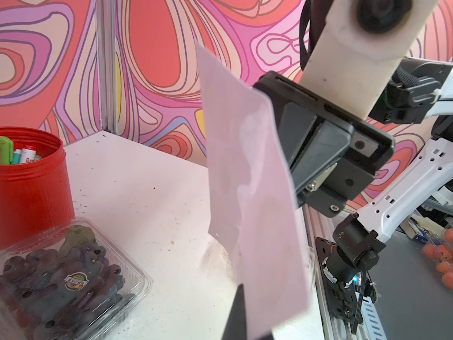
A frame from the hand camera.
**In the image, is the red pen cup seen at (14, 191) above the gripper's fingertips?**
Yes.

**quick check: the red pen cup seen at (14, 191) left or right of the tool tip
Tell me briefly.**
Left, that's it.

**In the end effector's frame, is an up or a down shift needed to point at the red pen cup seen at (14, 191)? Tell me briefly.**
Shift down.

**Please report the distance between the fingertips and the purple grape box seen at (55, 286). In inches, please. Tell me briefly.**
Estimated at 11.3 in.

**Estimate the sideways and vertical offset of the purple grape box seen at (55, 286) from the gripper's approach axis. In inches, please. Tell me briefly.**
Move the gripper 9.1 in left and 5.2 in down.

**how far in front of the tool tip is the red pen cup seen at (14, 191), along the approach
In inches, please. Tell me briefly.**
Approx. 7.2 in.

